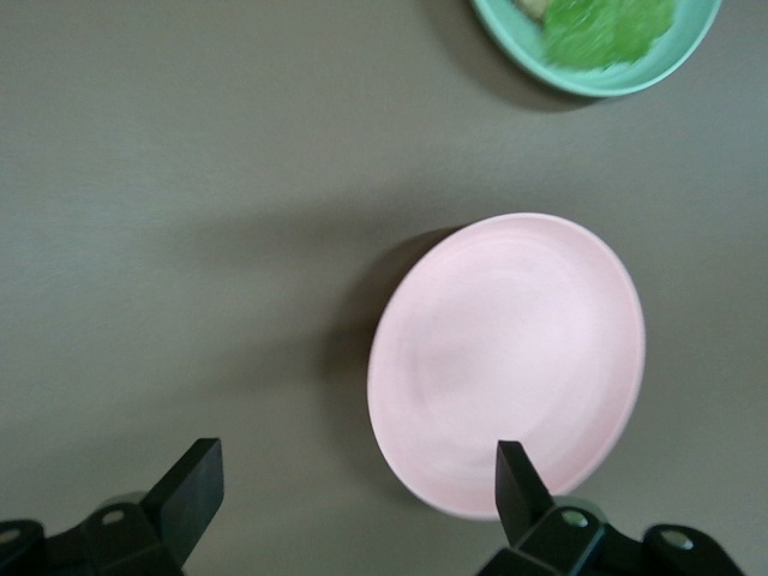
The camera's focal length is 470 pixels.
For the fingertips to be even with the light blue plate @ (519, 35), the arm must advance 15 cm.
The three-part move needed to put the fingertips on the pale pink plate @ (510, 339) is 10 cm to the right, 2 cm up and 16 cm forward.
Relative to where the jaws point in the wrist view, the light blue plate @ (519, 35) is 21 cm up.
Measured against the claw, the light blue plate @ (519, 35) lies right.
